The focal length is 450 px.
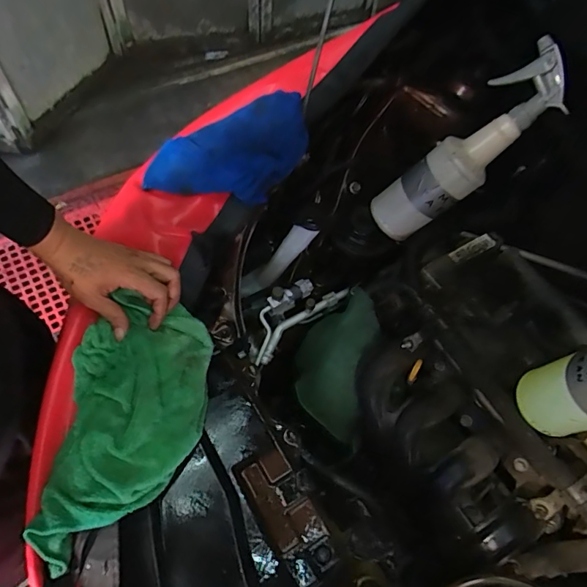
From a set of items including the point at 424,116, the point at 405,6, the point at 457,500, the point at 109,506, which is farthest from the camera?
the point at 424,116

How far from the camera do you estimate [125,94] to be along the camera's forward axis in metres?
1.812

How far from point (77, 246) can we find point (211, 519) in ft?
1.102

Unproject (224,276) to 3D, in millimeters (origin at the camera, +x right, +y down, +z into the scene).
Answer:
(-97, -24, 622)

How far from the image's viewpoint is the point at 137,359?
50.8cm

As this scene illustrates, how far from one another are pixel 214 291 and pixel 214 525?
294mm

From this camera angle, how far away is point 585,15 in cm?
59.9

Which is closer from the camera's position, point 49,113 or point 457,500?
point 457,500

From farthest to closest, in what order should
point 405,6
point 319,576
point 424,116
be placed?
point 424,116 > point 405,6 > point 319,576

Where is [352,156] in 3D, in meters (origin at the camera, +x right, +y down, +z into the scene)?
(0.101, -0.234, 0.764)

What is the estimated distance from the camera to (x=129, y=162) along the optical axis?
1.813 meters

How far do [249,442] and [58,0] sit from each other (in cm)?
180.1

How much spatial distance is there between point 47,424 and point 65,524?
10.8cm

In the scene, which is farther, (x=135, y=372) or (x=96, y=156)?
(x=96, y=156)

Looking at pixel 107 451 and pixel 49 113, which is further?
pixel 49 113

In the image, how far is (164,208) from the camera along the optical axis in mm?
626

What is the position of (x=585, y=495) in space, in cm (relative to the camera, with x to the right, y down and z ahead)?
(31.9, 22.1, 48.6)

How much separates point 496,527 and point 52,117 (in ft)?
6.147

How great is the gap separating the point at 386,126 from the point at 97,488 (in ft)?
2.162

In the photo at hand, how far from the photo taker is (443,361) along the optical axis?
650 mm

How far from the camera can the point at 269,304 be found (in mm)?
715

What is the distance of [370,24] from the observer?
25.32 inches

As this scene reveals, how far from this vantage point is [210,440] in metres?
0.535
